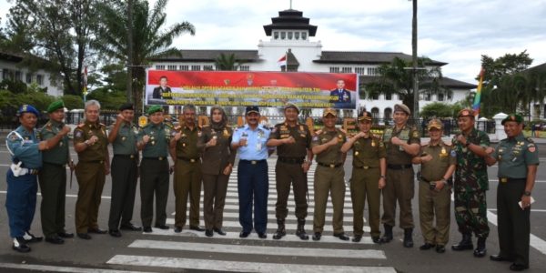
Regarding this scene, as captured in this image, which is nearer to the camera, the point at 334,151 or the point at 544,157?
the point at 334,151

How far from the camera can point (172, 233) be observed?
21.3 ft

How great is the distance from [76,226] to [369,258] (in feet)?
12.8

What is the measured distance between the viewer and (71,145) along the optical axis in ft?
73.9

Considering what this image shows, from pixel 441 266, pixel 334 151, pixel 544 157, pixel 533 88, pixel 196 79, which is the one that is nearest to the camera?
pixel 441 266

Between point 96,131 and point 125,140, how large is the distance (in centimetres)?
41

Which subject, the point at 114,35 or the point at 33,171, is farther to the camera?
the point at 114,35

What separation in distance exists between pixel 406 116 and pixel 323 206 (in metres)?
1.64

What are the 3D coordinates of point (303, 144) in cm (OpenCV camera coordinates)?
(42, 11, 631)

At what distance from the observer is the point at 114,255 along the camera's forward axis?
546 centimetres

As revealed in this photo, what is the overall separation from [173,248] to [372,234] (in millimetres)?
2648

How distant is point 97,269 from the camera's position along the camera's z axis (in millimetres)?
4938

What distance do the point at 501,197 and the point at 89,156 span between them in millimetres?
5286

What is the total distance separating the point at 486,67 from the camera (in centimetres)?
7425

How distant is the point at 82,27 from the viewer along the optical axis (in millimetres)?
42594

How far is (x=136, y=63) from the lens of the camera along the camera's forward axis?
29.3 metres

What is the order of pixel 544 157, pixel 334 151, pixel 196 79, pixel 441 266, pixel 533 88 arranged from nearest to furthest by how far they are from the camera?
pixel 441 266
pixel 334 151
pixel 544 157
pixel 196 79
pixel 533 88

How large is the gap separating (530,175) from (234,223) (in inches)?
165

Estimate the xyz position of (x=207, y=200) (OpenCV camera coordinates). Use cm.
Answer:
(-92, 90, 645)

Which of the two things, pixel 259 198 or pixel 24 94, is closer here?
pixel 259 198

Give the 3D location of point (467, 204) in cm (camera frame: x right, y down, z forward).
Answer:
(245, 85, 577)

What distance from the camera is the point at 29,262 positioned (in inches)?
203

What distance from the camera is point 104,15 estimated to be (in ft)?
90.8
